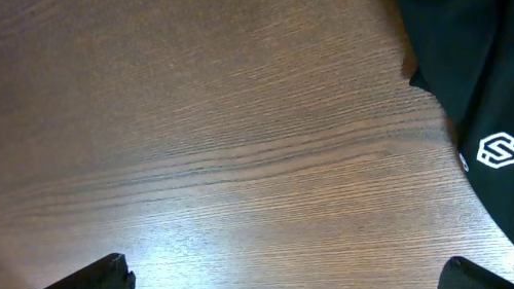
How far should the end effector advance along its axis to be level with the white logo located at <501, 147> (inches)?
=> 4.0 inches
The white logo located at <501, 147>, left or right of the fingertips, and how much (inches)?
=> 4.8 inches to the right
